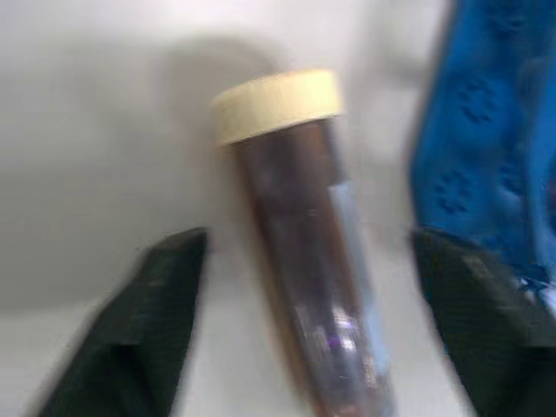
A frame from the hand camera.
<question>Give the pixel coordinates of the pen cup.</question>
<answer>pen cup not visible</answer>
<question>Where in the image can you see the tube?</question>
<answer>column 304, row 287</answer>
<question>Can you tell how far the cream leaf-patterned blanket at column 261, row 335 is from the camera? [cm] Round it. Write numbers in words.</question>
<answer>not found</answer>
